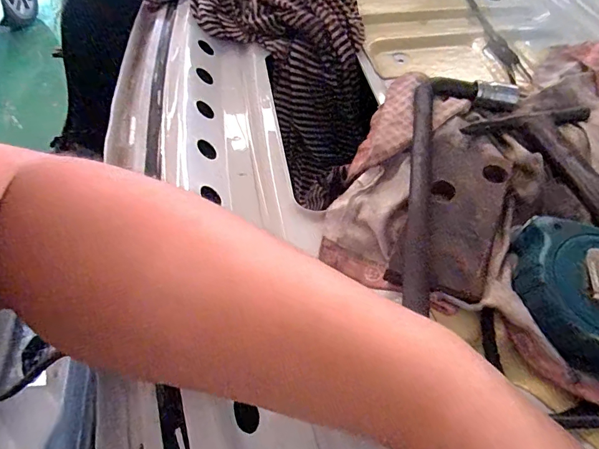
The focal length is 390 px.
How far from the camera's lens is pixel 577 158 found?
298 mm

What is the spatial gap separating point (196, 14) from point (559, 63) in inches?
15.51

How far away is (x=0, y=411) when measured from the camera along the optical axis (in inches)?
23.40

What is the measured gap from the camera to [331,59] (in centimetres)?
40.1

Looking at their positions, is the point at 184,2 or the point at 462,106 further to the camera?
the point at 184,2

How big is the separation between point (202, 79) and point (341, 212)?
21.0cm

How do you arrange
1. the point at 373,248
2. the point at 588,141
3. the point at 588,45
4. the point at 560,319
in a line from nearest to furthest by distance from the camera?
the point at 560,319 < the point at 373,248 < the point at 588,141 < the point at 588,45

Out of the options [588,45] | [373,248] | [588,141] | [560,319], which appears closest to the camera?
[560,319]

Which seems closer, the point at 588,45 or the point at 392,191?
the point at 392,191

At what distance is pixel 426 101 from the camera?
0.329 metres

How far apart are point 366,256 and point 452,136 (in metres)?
0.130

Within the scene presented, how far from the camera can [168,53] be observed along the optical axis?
0.399 metres

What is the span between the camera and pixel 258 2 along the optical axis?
0.411m

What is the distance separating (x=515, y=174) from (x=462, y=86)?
10.2cm

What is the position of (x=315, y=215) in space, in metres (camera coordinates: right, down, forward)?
(0.013, -0.008, 0.294)

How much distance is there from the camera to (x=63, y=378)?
25.35 inches

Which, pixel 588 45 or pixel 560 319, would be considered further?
pixel 588 45

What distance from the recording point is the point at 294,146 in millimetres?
473

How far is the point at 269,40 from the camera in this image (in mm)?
408

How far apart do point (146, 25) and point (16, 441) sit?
0.572 metres

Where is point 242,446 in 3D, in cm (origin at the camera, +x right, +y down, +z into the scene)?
(-2.8, 11.2, 20.9)

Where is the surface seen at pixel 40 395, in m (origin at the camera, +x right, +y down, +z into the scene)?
(-0.379, 0.250, 0.617)

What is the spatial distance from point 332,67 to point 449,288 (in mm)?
264
